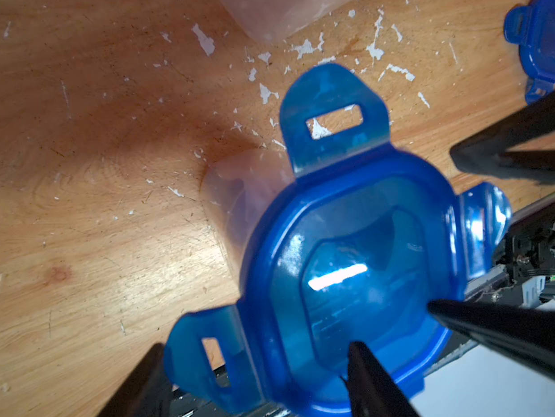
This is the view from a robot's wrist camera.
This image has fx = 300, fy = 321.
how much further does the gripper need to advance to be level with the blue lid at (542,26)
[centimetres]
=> 27
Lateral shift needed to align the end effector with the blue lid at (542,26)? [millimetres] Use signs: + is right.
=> 284
